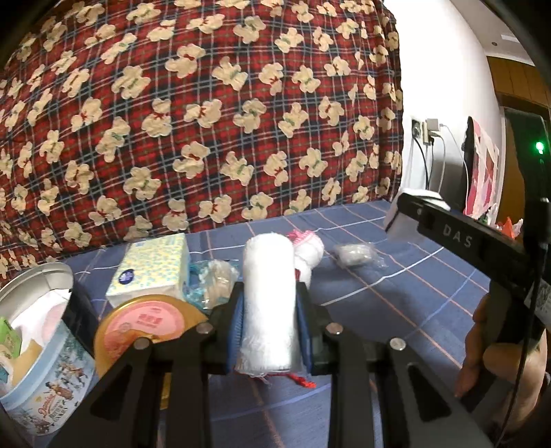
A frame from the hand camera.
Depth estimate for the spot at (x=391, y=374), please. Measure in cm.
The depth is 5.1 centimetres.
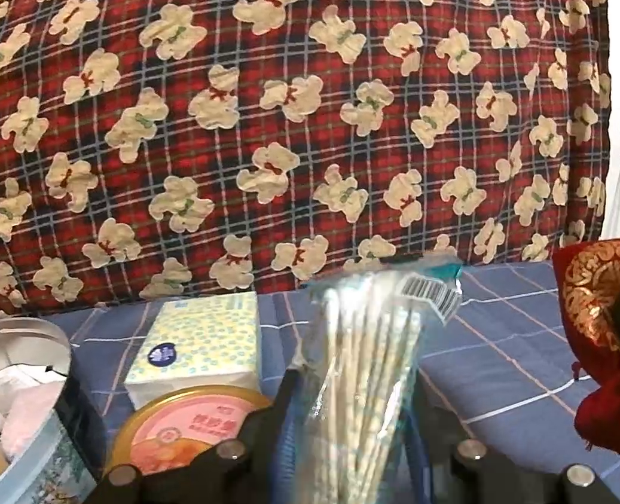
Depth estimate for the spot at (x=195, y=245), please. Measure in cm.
The depth is 43.8 centimetres.
